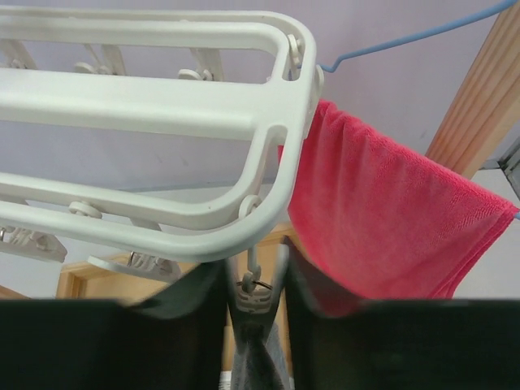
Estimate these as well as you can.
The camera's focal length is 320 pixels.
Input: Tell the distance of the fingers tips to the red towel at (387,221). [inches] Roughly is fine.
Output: 8 inches
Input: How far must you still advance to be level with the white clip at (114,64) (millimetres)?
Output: 99 millimetres
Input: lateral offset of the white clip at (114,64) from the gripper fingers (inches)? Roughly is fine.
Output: left: 3 inches
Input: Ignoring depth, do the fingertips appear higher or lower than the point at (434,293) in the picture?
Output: higher
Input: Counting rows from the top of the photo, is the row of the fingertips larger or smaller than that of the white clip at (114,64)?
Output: larger
